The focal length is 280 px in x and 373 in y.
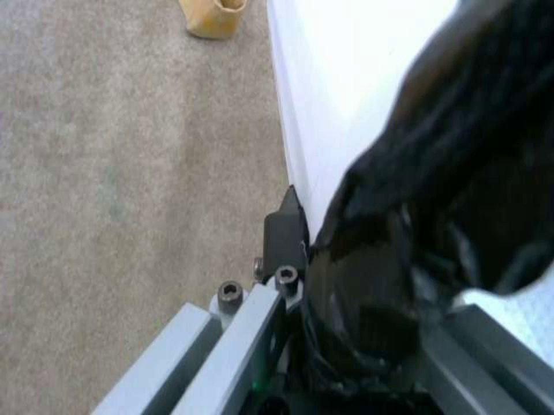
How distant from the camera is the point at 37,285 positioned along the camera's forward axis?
0.332 metres

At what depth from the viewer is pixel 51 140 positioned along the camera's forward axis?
0.383 meters

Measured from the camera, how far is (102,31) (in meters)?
0.459

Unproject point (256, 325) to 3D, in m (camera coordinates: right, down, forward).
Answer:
(-0.005, 0.024, 0.077)

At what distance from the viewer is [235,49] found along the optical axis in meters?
0.551

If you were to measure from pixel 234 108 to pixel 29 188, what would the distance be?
0.307 m

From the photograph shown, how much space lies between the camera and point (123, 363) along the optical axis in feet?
1.119

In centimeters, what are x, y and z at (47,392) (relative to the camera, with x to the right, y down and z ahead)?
(-25.5, 15.5, 30.9)

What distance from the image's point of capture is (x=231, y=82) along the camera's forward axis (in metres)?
0.524

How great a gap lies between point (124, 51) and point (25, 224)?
250mm

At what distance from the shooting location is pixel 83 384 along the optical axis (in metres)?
0.322

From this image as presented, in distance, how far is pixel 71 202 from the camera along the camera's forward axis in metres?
0.371

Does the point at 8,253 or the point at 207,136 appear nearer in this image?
the point at 8,253

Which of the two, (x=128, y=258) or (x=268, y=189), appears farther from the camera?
(x=268, y=189)

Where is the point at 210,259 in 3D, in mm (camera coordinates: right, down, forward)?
(-97, 58, 417)

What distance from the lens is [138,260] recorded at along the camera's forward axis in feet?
1.247

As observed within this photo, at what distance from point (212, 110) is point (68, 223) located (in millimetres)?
249

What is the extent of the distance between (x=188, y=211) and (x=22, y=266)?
200 mm

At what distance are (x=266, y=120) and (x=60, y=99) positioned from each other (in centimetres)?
32.0

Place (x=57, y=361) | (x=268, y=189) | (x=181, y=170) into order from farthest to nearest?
1. (x=268, y=189)
2. (x=181, y=170)
3. (x=57, y=361)

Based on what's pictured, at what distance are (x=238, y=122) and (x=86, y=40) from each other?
0.257 metres

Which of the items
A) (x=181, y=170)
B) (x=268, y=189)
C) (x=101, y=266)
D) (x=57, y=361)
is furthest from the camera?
(x=268, y=189)

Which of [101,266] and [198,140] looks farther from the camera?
[198,140]
